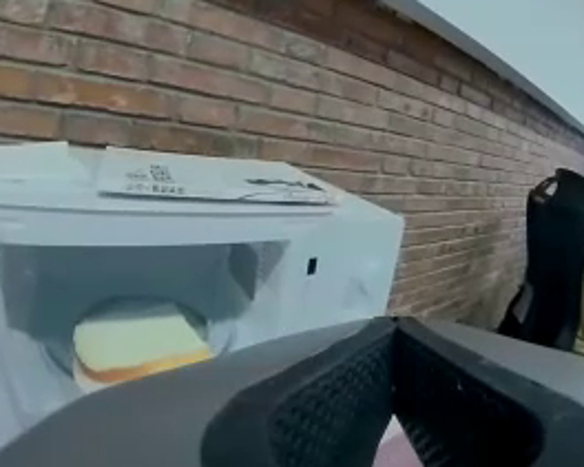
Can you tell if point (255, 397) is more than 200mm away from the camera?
no
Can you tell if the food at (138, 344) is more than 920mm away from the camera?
no
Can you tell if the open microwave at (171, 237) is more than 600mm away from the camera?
no
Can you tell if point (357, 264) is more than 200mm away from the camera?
yes
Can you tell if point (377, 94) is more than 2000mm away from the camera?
no
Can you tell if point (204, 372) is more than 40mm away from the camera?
yes
